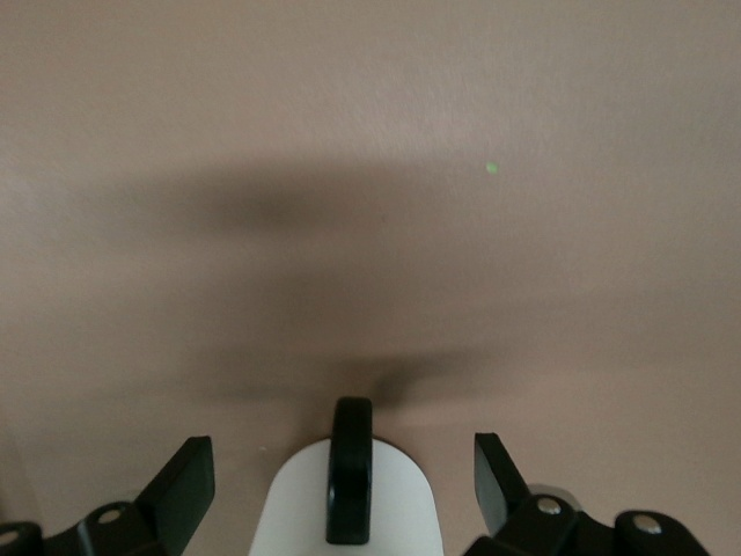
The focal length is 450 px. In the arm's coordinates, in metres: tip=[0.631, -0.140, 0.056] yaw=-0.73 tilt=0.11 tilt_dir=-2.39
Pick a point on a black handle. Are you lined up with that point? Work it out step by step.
Black handle: at (350, 487)
Spot straight below the gripper: (348, 405)
Offset right in the picture ≈ 0.001 m
Offset up in the picture ≈ -0.018 m
Picture right, in the arm's axes = (cos(yaw), sin(yaw)) = (cos(-0.73), sin(-0.73)) = (0.745, -0.667)
Picture up, in the arm's axes = (-sin(yaw), cos(yaw)) = (0.667, 0.745)
Move = offset right · picture right + offset up · picture up = 0.001 · (0.745, -0.667) + (-0.018) · (0.667, 0.745) = (-0.011, -0.014) m
Target = tip + move = (0.631, -0.140) + (-0.011, -0.014) = (0.620, -0.154) m
Distance to move = √((-0.011)² + (-0.014)²) = 0.018 m
Lined up (within 0.02 m)? 0.018 < 0.02, so yes
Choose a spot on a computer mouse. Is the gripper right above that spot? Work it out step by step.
Computer mouse: at (393, 511)
Spot straight below the gripper: (348, 405)
Offset right in the picture ≈ 0.018 m
Offset up in the picture ≈ -0.043 m
Picture right, in the arm's axes = (cos(yaw), sin(yaw)) = (cos(-0.73), sin(-0.73)) = (0.745, -0.667)
Picture up, in the arm's axes = (-sin(yaw), cos(yaw)) = (0.667, 0.745)
Move = offset right · picture right + offset up · picture up = 0.018 · (0.745, -0.667) + (-0.043) · (0.667, 0.745) = (-0.015, -0.044) m
Target = tip + move = (0.631, -0.140) + (-0.015, -0.044) = (0.616, -0.184) m
Distance to move = √((-0.015)² + (-0.044)²) = 0.046 m
Lined up (within 0.02 m)? 0.046 ≥ 0.02, so no
